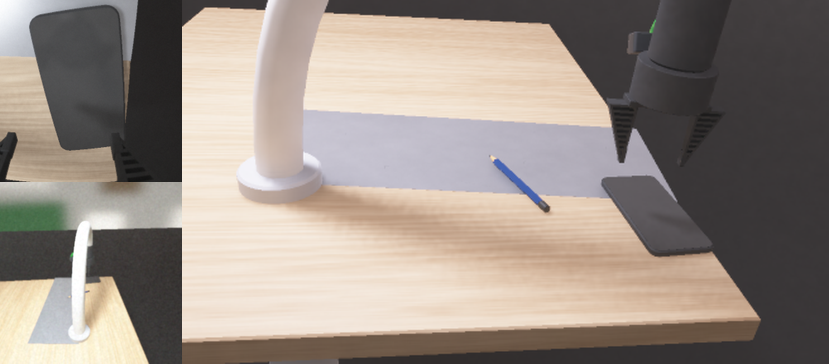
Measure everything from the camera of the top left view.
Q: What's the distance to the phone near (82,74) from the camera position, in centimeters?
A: 16.5 centimeters.
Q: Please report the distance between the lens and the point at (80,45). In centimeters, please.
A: 15.1 centimeters.
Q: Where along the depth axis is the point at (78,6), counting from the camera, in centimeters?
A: 14.2 centimeters.
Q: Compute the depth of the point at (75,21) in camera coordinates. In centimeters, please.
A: 14.1 centimeters.
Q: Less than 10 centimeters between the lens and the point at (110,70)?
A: No.
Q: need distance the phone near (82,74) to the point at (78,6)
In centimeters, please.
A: 5.8 centimeters.
